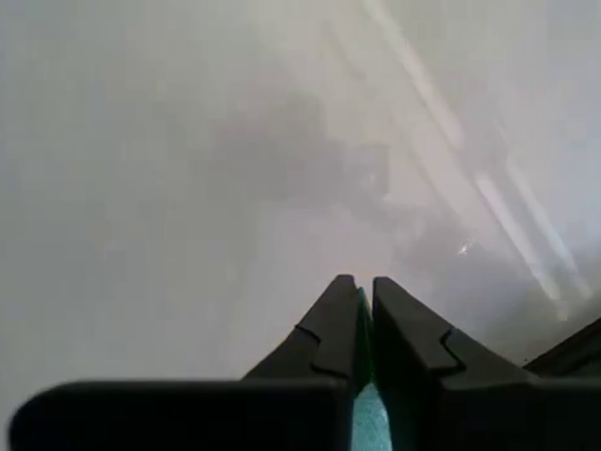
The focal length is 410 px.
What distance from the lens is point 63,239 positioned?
244 mm

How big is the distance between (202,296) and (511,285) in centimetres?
19.1

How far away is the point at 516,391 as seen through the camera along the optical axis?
4.1cm

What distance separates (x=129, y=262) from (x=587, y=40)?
0.29 m

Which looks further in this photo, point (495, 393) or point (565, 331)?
point (565, 331)

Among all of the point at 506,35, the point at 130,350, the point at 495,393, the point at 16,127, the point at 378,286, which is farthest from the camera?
the point at 130,350

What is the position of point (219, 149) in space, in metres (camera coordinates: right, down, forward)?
(-0.044, -0.042, 0.228)

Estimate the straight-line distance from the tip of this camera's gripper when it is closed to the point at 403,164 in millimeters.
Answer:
136

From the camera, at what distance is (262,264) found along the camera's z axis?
244 mm

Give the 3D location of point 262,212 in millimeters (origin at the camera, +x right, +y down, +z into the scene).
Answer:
(-22, -8, 236)

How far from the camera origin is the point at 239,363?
26.1 cm

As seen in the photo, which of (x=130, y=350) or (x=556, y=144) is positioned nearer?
(x=556, y=144)

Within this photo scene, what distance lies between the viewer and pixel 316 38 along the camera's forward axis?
0.696ft

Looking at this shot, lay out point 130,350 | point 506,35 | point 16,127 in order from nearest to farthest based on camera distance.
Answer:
point 506,35 < point 16,127 < point 130,350

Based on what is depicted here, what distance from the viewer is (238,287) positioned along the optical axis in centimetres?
24.8

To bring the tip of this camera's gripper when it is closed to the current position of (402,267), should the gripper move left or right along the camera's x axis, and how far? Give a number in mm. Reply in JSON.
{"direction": "right", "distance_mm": 45}

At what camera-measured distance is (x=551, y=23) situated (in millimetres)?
206

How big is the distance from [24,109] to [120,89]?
5.4cm

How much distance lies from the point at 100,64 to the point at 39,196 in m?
0.08

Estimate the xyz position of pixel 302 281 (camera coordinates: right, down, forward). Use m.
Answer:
(0.002, 0.034, 0.246)

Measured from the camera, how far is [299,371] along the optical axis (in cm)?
5.8

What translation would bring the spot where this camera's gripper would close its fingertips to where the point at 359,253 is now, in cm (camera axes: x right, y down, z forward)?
(1.8, -0.1, 13.3)

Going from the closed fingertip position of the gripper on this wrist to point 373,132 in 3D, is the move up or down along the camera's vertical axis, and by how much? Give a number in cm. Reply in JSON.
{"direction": "up", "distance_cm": 7.0}

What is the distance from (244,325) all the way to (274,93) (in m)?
0.14

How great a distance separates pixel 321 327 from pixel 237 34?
7.38 inches

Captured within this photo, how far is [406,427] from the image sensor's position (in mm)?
77

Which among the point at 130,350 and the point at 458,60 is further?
the point at 130,350
